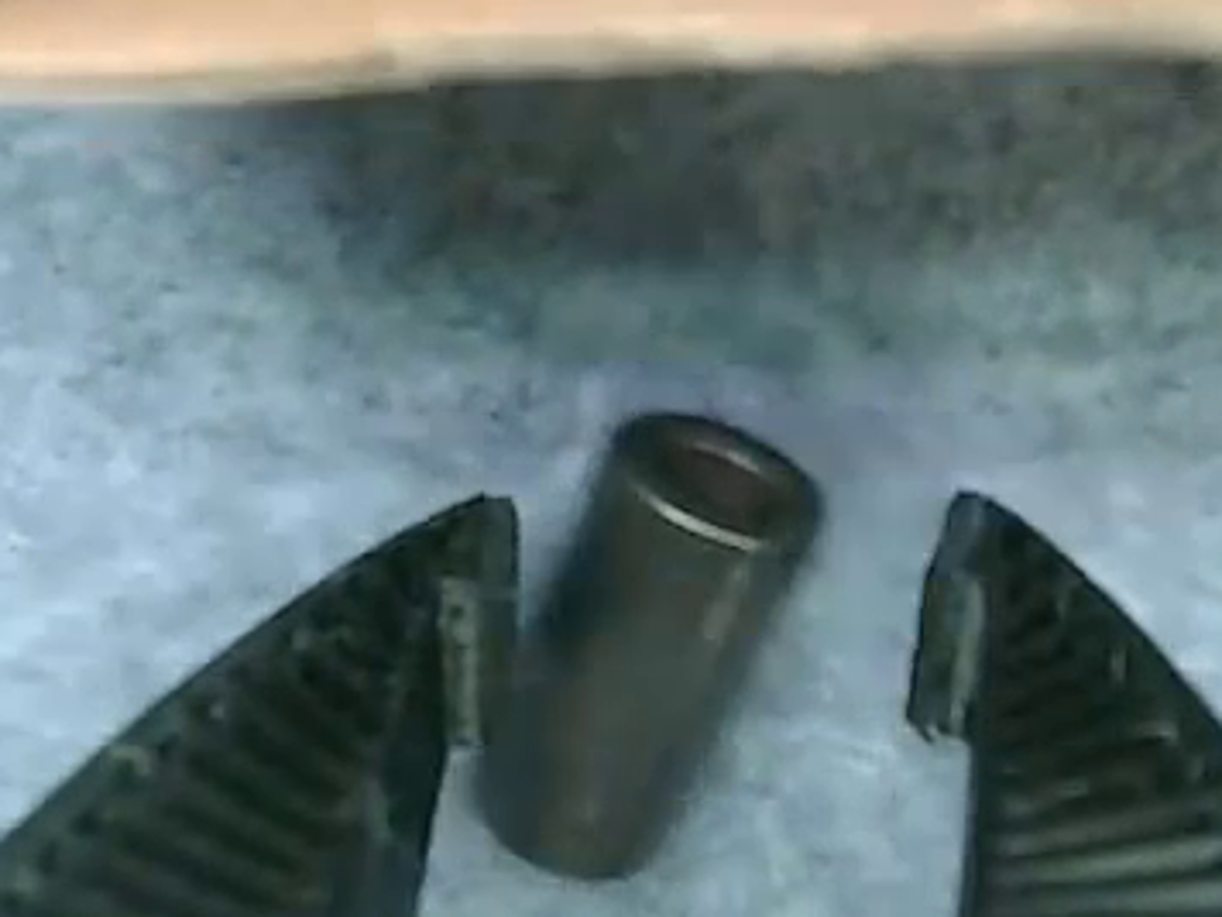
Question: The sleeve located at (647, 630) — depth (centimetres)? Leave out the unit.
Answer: 11.5

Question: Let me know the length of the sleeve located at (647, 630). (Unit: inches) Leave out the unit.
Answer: 1.5

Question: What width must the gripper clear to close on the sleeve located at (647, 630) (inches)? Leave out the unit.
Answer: 0.7

